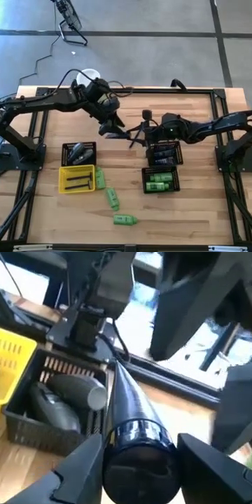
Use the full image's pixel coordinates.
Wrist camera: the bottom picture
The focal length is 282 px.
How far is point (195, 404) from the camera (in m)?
0.577
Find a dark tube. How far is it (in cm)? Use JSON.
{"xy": [134, 427], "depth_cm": 10.1}
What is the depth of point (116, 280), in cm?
45.5
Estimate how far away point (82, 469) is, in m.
0.073
